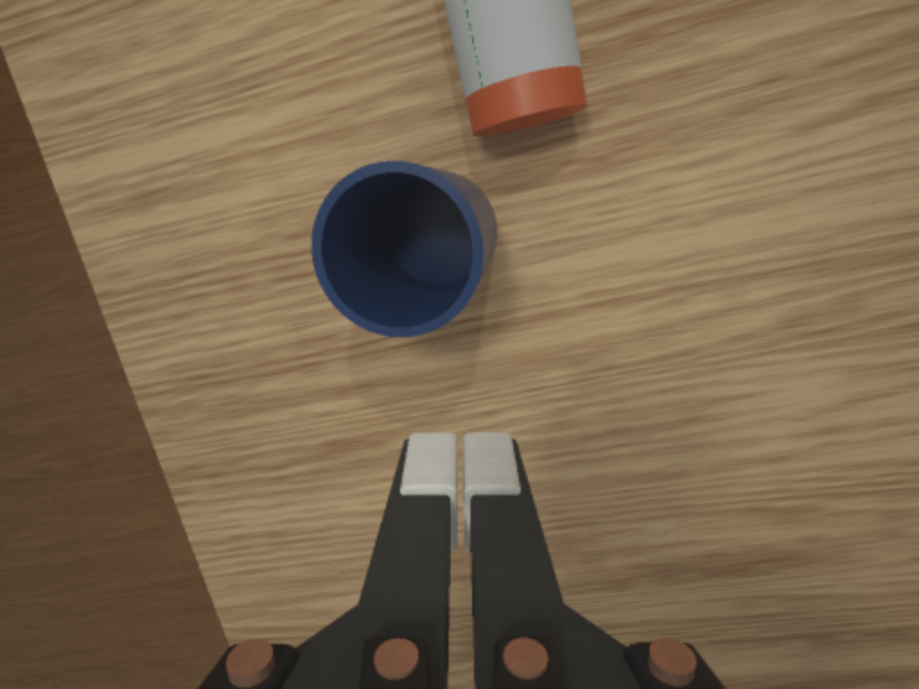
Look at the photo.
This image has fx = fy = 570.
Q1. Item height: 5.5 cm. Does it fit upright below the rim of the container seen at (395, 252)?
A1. yes

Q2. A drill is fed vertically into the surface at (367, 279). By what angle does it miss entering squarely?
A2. about 90 deg

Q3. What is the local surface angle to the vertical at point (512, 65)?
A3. about 84 deg

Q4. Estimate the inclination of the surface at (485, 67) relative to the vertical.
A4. about 58 deg

